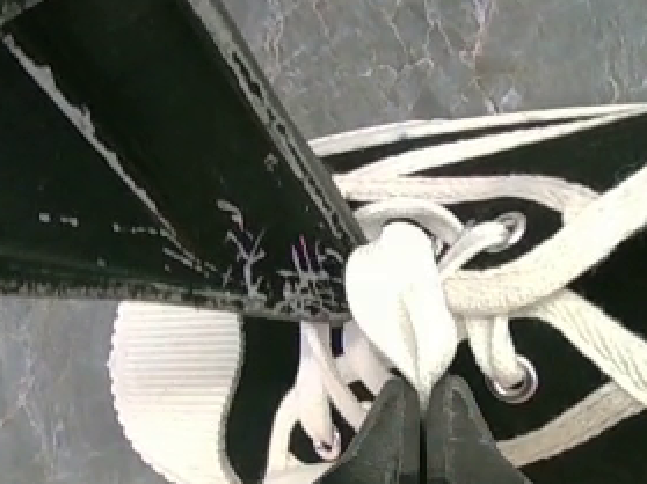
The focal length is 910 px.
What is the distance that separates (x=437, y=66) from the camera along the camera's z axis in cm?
24.1

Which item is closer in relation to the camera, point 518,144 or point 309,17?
point 518,144

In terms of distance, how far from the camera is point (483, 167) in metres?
0.17

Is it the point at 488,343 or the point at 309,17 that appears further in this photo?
the point at 309,17

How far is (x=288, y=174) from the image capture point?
0.15m

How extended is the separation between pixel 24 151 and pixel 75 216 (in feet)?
0.04

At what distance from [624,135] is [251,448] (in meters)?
0.11

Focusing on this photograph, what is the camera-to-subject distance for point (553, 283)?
0.14 metres

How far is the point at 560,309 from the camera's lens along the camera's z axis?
137mm

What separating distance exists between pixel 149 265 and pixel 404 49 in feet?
0.41

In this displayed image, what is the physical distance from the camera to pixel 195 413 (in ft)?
0.74

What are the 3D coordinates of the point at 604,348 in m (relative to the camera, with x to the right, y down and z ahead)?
(0.042, 0.016, 0.133)

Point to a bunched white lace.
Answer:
[402, 295]

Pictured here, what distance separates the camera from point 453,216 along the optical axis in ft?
0.53

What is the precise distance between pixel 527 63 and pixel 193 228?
4.56 inches

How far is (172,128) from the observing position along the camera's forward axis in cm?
13.8

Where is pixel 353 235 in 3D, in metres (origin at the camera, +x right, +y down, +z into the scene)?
(0.006, -0.001, 0.157)

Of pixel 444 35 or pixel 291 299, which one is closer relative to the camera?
pixel 291 299
